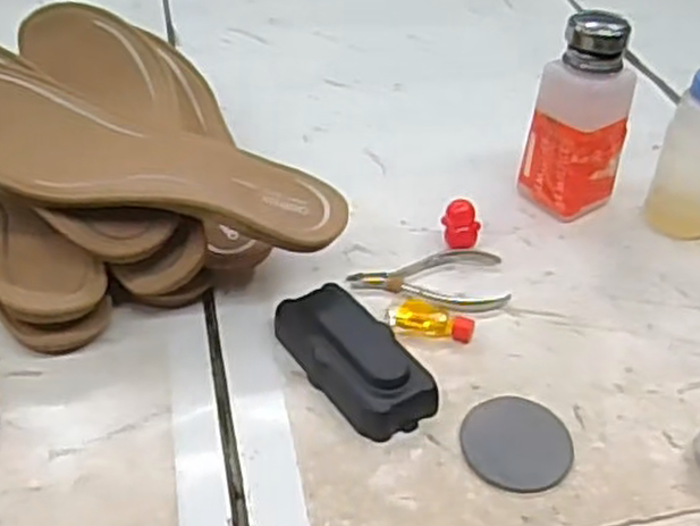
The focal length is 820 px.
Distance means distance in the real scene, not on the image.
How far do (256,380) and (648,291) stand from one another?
26.0 cm

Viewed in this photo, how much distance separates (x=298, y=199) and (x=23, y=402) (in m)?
0.19

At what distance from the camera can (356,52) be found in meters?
0.80

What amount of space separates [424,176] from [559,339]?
0.19 metres

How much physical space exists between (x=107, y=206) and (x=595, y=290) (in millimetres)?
307

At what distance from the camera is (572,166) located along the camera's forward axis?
0.56 m

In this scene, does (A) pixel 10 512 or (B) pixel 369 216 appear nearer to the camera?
(A) pixel 10 512

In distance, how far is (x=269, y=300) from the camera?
518mm

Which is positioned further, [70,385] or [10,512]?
[70,385]

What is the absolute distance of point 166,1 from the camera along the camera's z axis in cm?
87.4

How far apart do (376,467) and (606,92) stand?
0.29m

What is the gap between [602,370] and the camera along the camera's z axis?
476 millimetres

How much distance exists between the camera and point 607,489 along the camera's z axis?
410 millimetres

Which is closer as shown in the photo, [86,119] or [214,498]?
[214,498]

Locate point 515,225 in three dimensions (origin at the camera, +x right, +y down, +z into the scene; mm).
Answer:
(119, -27, 583)

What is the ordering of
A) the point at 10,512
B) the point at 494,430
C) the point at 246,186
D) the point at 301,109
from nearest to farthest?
1. the point at 10,512
2. the point at 494,430
3. the point at 246,186
4. the point at 301,109

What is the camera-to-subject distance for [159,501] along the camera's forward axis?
0.40m

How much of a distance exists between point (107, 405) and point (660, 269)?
14.25 inches

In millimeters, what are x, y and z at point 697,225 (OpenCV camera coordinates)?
(244, -26, 566)

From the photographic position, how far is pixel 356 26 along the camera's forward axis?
33.31 inches

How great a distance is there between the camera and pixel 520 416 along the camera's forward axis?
1.459 feet

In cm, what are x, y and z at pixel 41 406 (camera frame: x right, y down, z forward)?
(-16.4, 7.6, 44.5)

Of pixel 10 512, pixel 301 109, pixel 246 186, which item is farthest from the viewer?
pixel 301 109
